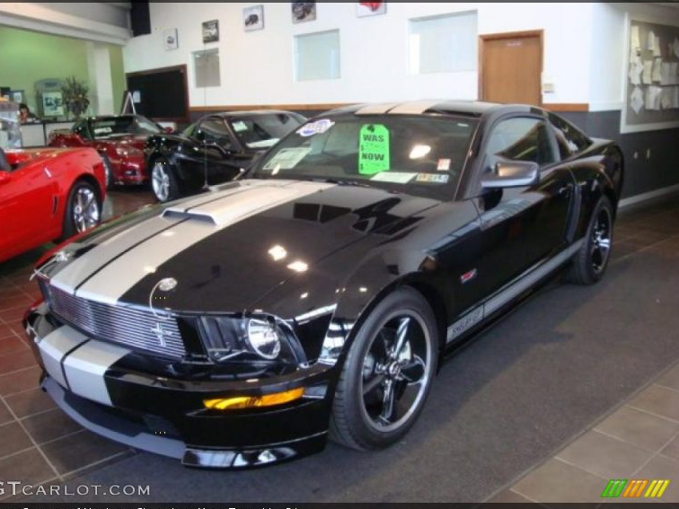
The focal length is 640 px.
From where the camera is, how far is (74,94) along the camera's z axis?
17466 millimetres

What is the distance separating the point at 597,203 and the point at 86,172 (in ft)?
14.5

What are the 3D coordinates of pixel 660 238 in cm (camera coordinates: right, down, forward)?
(306, -15, 617)

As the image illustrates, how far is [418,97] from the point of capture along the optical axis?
8914 mm

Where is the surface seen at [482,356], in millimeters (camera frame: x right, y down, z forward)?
(764, 546, 3447)

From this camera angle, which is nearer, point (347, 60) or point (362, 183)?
point (362, 183)

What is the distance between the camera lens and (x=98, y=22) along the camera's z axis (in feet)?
44.8

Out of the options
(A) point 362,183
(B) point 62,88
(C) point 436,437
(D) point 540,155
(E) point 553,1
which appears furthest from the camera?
(B) point 62,88

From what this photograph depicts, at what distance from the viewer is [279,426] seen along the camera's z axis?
2124 millimetres

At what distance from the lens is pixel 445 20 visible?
8.56 m

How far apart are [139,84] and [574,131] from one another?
39.2 ft

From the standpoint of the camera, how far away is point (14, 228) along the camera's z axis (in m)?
4.84

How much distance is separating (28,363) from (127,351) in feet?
4.99

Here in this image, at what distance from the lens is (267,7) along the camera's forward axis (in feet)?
36.1

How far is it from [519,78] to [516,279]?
17.0 ft

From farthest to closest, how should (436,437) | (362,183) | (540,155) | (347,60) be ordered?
(347,60) → (540,155) → (362,183) → (436,437)

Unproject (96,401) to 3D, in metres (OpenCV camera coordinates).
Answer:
(-0.85, 0.51, 2.24)

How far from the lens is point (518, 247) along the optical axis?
130 inches

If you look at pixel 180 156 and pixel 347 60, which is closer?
pixel 180 156

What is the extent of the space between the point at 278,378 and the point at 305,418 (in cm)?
18

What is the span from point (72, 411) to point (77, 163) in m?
3.98

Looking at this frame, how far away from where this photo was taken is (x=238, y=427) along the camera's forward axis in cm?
209

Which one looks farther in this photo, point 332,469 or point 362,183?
point 362,183
